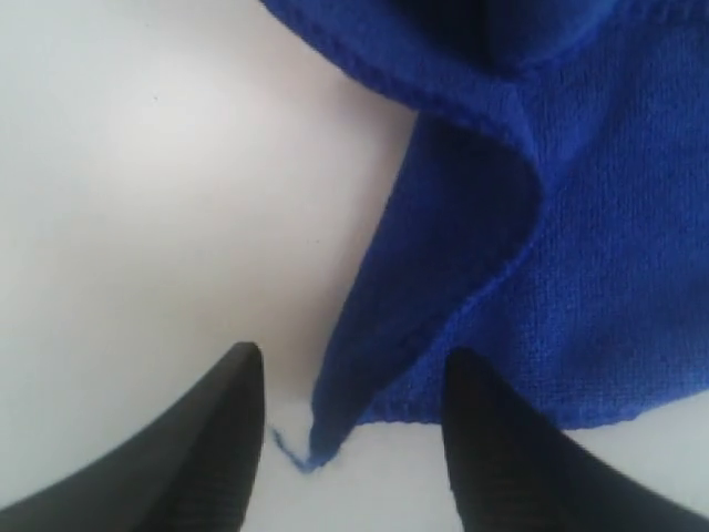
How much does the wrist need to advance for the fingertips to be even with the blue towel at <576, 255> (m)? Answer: 0.022m or so.
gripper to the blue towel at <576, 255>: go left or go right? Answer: Should be right.
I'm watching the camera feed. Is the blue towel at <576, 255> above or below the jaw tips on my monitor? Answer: The blue towel at <576, 255> appears above the jaw tips in the camera image.
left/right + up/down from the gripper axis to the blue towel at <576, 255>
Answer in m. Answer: Shift 0.055m right and 0.022m up.
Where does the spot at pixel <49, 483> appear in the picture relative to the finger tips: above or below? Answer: In the picture, the spot at pixel <49, 483> is below the finger tips.
